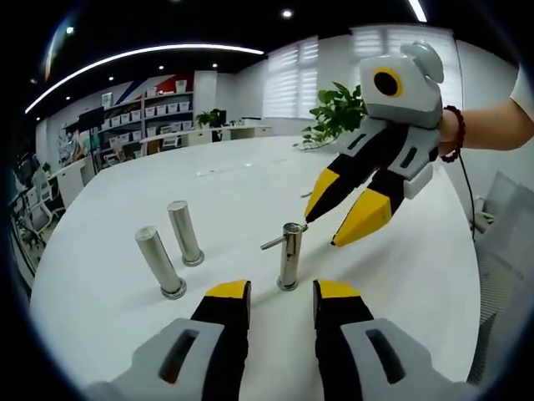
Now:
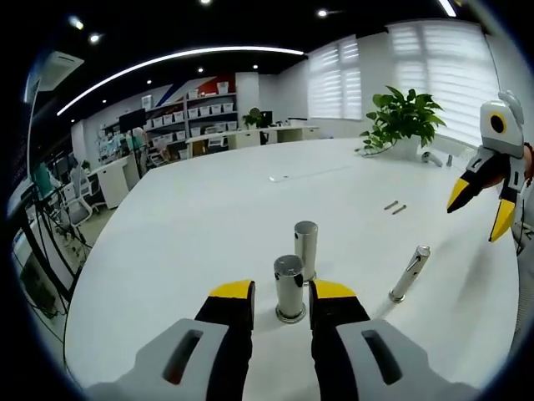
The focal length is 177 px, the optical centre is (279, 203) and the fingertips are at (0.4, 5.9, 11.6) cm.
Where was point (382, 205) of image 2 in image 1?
[301, 194]
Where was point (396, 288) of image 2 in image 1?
[281, 274]
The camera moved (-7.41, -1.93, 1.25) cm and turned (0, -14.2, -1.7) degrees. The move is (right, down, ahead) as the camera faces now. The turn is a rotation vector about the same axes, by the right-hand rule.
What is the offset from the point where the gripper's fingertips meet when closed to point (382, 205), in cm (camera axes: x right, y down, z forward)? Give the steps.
Match in image 1: (301, 194)
Lens distortion: too large to triangulate
Depth by eye ≈ 29.3 cm
Right of the camera ≈ 19.5 cm
Down from the camera ≈ 0.5 cm
Offset = (right, down, depth) - fingertips = (19.5, 0.5, 29.3) - (0.4, 5.9, 11.6) = (19.1, -5.4, 17.7) cm
Between the fingers? no
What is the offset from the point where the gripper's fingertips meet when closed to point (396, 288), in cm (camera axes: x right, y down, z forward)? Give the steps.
Match in image 1: (281, 274)
Lens distortion: too large to triangulate
Depth by eye ≈ 12.3 cm
Right of the camera ≈ 10.9 cm
Down from the camera ≈ 7.9 cm
Offset = (right, down, depth) - fingertips = (10.9, 7.9, 12.3) - (0.4, 5.9, 11.6) = (10.5, 2.0, 0.7) cm
Between the fingers? no
